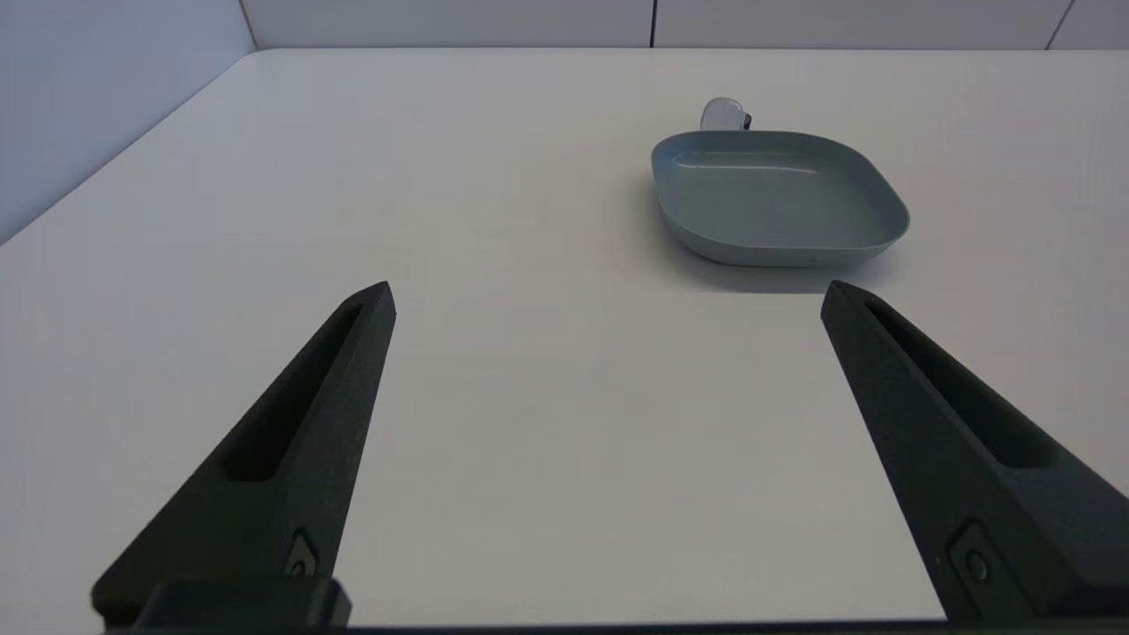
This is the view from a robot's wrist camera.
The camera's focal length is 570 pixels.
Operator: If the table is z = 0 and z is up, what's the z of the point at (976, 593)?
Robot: It's 106 millimeters up.
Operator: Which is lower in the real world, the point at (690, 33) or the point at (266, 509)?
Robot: The point at (690, 33) is lower.
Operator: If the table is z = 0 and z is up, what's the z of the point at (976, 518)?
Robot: Its height is 113 millimeters.
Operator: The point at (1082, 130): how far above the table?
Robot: It's 0 millimeters up.
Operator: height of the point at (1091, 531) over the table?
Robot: It's 121 millimeters up.
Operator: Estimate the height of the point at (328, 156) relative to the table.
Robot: It's 0 millimeters up.
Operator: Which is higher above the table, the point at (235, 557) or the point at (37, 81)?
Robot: It's the point at (235, 557).
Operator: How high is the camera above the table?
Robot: It's 181 millimeters up.
